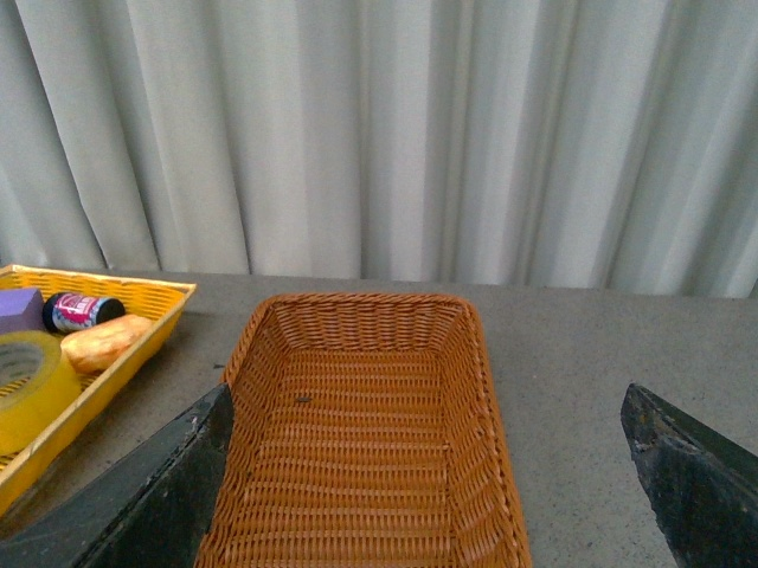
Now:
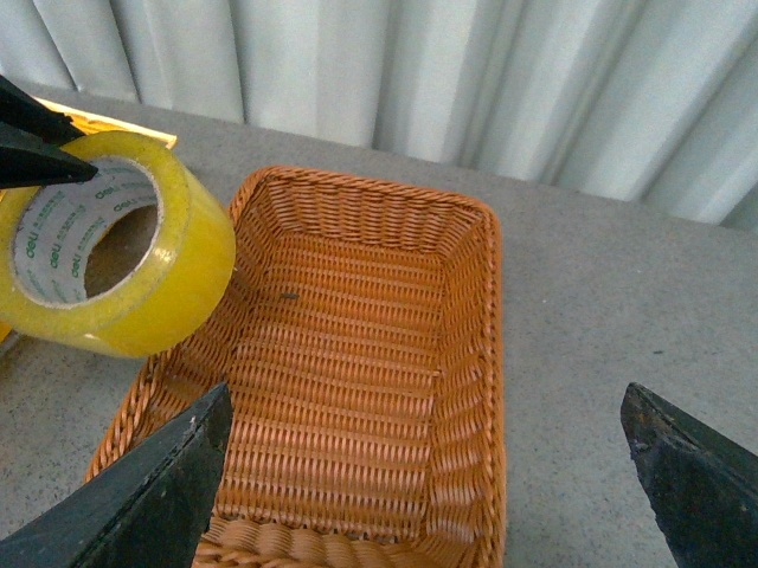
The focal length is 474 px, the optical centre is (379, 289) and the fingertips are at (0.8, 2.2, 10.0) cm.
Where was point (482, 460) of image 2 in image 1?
[498, 503]
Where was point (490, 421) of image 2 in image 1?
[499, 467]
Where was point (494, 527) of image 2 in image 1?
[519, 556]
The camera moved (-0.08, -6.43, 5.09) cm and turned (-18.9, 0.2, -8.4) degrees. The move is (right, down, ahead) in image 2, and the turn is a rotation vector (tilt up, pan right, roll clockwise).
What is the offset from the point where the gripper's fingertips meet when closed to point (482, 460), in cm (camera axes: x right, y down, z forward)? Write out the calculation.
In image 1: (498, 503)
Lens distortion: small
Corrected for the turn = (498, 503) rotated by (18.9, -0.2, 8.4) degrees = (467, 347)
Parallax in y = 347 - 460 = -113 px
Pixels from centre = 347 - 289 = 58 px
Depth = (focal length * move down - pixels from centre * move ahead) / parallax = (474 * (-6.43) - 58 * 5.09) / (-113) = (-3047.82 - 295.22) / (-113) = -3343.04 / (-113) = 29.6 cm
Right of the camera = (x - centre x) * depth / focal length = (482 - 379) * 29.6 / 474 = 6.4 cm
Down from the camera = (y - centre y) * depth / focal length = (460 - 289) * 29.6 / 474 = 10.7 cm
Offset = (right, down, depth) - fingertips = (6.4, 10.7, 29.6) - (0.8, 2.2, 10.0) = (5.6, 8.5, 19.6) cm
Would the fingertips close on that exact spot? no
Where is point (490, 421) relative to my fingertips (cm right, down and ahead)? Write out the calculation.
In image 1: (499, 467)
Lens distortion: small
Corrected for the turn = (499, 467) rotated by (18.9, -0.2, 8.4) degrees = (475, 317)
Parallax in y = 317 - 421 = -104 px
Pixels from centre = 317 - 289 = 28 px
Depth = (focal length * move down - pixels from centre * move ahead) / parallax = (474 * (-6.43) - 28 * 5.09) / (-104) = (-3047.82 - 142.52) / (-104) = -3190.34 / (-104) = 30.7 cm
Right of the camera = (x - centre x) * depth / focal length = (490 - 379) * 30.7 / 474 = 7.2 cm
Down from the camera = (y - centre y) * depth / focal length = (421 - 289) * 30.7 / 474 = 8.5 cm
Offset = (right, down, depth) - fingertips = (7.2, 8.5, 30.7) - (0.8, 2.2, 10.0) = (6.4, 6.3, 20.7) cm
Would the fingertips close on that exact spot? no
